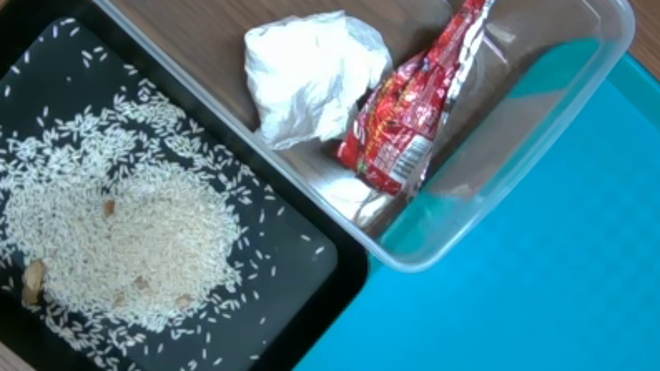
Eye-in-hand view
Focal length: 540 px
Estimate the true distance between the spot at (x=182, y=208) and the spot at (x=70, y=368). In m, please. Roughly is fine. about 0.13 m
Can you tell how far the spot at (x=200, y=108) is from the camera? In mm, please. about 349 mm
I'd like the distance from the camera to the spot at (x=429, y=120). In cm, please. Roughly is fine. about 35 cm
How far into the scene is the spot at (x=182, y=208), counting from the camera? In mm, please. about 348 mm
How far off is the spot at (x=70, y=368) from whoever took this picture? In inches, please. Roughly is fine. about 13 in
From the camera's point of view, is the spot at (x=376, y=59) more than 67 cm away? no
